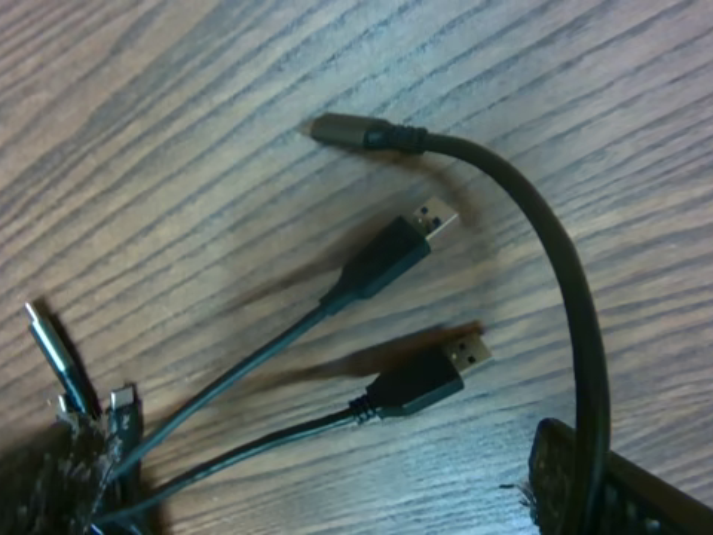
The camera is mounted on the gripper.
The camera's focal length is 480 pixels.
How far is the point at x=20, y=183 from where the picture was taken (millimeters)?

Close to 167mm.

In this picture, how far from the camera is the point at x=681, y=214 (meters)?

Roughly 0.15m from the viewpoint.

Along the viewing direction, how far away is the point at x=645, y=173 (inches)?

About 6in.

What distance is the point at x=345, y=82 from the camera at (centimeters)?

The depth is 15cm.

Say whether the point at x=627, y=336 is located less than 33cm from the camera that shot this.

yep

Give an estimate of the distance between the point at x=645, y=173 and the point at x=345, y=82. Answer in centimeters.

I'd say 10cm.

